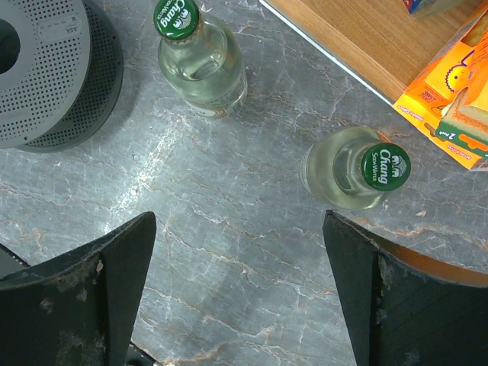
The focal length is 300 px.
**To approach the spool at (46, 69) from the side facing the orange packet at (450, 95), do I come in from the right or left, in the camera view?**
Right.

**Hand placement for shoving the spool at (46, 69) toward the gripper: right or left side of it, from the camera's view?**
Left.

